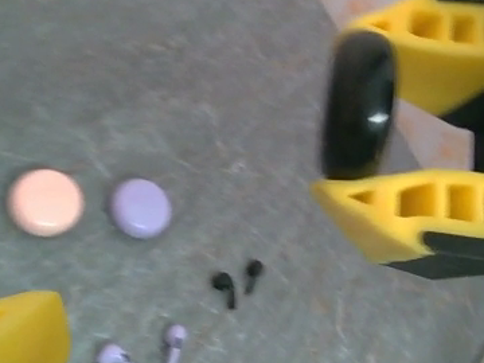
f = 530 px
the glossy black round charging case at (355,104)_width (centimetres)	1.9
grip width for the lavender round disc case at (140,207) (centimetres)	5.0
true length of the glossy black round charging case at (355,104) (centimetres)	4.4
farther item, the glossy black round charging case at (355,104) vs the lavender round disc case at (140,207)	lavender round disc case
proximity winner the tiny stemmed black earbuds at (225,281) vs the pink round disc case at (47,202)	pink round disc case
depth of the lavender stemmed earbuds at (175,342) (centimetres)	39.6
